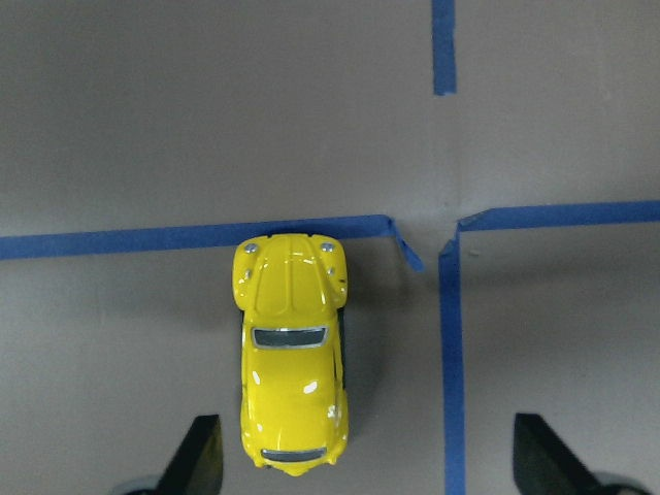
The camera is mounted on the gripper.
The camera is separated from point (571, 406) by 0.236 m.
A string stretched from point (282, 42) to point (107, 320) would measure 0.148 m.
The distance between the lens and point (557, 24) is 0.213 m.
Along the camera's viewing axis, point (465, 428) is 0.234 m out.
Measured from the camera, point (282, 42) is 0.208 m away.
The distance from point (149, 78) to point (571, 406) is 0.252 m.
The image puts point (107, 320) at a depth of 0.219 m.
